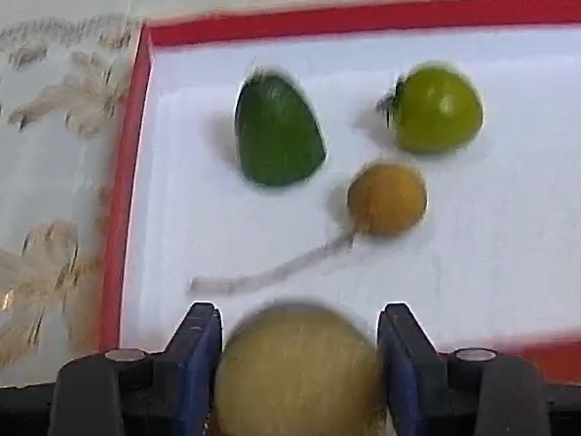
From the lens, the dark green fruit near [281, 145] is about ten inches away.
